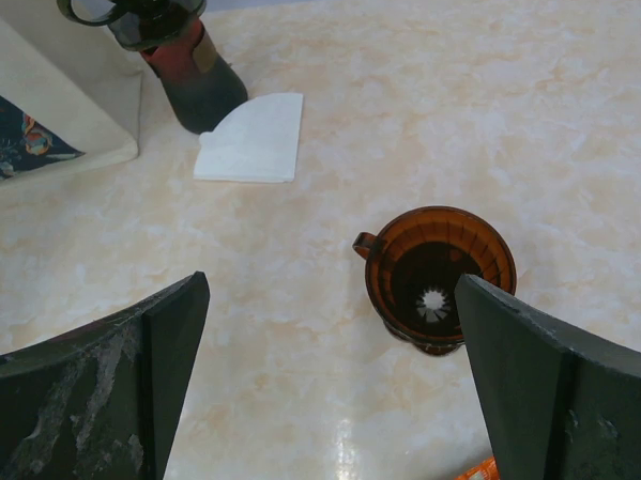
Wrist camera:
Input: The dark red holder at 203,73 would fall on which page of a book spread, left or right, if the image is printed as-is?
Output: left
Input: Should someone behind the camera, looking the same way, grab the amber dripper with their left or right hand if they want to reach across their body?
Output: left
Input: Would cropping away the left half of this picture keep the amber dripper in view?
Output: yes
